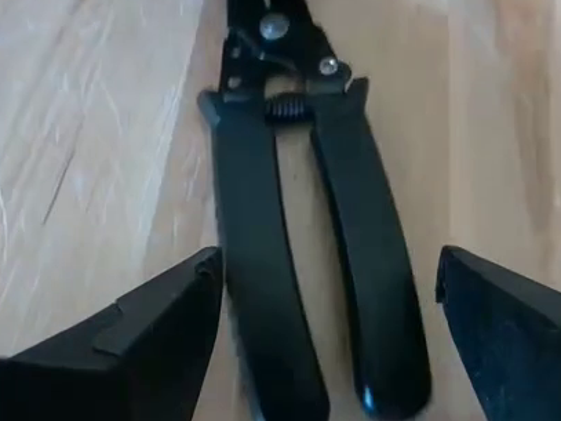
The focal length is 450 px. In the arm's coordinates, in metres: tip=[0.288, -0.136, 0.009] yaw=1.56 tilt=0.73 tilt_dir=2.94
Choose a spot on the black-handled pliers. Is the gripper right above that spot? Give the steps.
Black-handled pliers: at (259, 256)
Spot straight below the gripper: (323, 279)
Offset right in the picture ≈ -0.018 m
Offset up in the picture ≈ 0.004 m
Picture right, in the arm's axes = (cos(yaw), sin(yaw)) = (cos(1.56), sin(1.56)) = (0.011, 1.000)
Picture up, in the arm's axes = (-sin(yaw), cos(yaw)) = (-1.000, 0.011)
Move = offset right × picture right + offset up × picture up = -0.018 × (0.011, 1.000) + 0.004 × (-1.000, 0.011) = (-0.004, -0.018) m
New position = tip + move = (0.288, -0.136) + (-0.004, -0.018) = (0.284, -0.154) m
Length of the move = √((-0.004)² + (-0.018)²) = 0.018 m
Lined up (within 0.02 m)? 0.018 < 0.02, so yes
